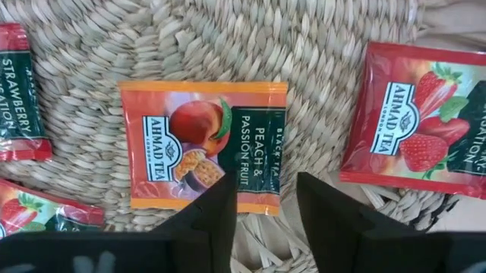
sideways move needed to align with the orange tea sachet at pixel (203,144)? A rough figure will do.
3 centimeters to the left.
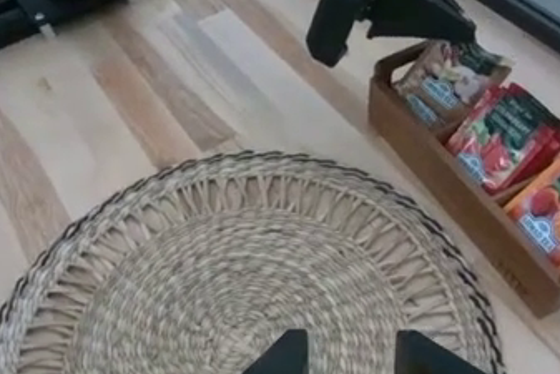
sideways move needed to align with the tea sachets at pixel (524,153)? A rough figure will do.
15 centimeters to the right.
